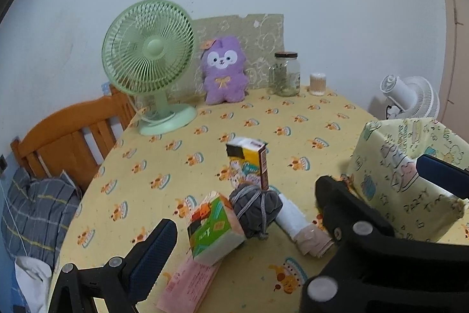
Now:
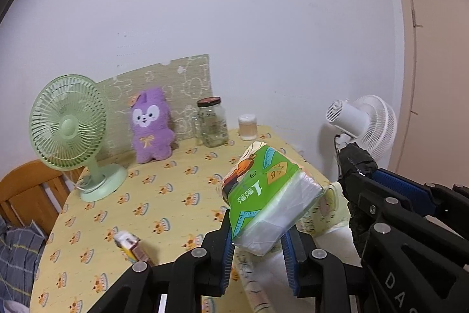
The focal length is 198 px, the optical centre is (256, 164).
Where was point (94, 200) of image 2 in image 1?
[161, 133]
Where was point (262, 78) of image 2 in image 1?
[328, 45]
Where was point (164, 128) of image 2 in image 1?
[240, 73]
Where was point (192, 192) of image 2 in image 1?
[281, 125]
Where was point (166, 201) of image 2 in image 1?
[255, 131]
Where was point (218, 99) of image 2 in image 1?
[295, 54]
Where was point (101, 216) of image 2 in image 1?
[175, 145]
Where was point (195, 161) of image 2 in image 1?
[272, 105]
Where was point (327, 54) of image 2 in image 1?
[382, 34]
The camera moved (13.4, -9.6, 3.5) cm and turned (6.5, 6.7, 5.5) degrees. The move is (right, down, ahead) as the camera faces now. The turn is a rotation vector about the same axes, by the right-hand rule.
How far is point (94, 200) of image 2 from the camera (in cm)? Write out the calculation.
In image 1: (161, 133)
Lens distortion: too large to triangulate
Depth ≈ 38.1 cm
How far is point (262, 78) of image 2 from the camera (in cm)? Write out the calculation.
In image 1: (328, 45)
Lens distortion: too large to triangulate
Depth ≈ 64.6 cm
